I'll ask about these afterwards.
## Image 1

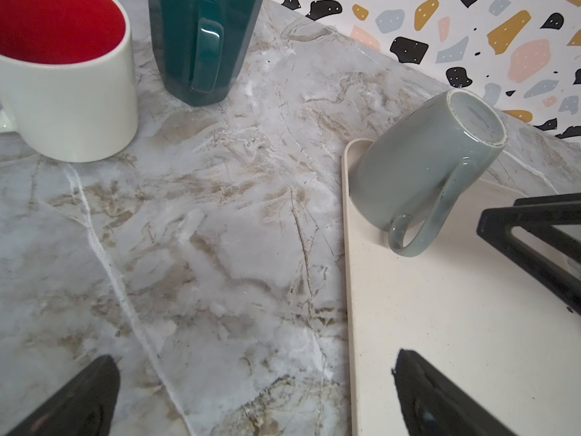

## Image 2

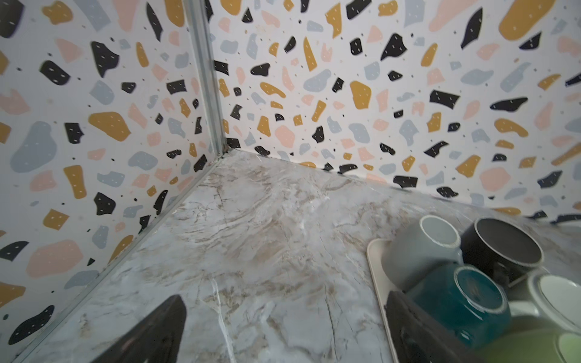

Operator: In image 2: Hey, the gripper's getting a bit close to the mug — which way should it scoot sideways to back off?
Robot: left
